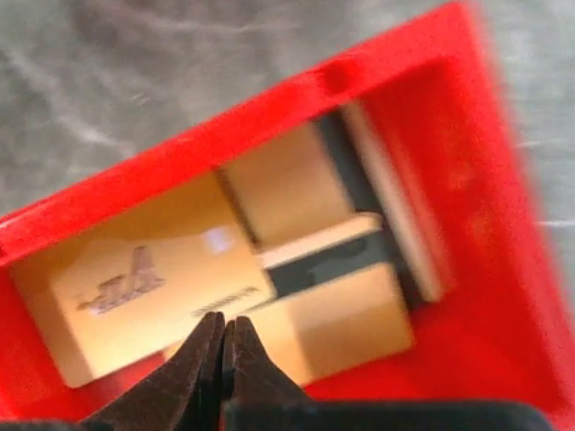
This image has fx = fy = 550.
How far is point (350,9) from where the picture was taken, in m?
0.206 m
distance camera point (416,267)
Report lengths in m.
0.209 m
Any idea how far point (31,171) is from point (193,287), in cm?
7.2 cm
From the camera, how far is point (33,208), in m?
0.121 m
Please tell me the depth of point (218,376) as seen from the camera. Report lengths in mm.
99 mm
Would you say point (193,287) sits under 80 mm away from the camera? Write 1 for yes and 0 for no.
0
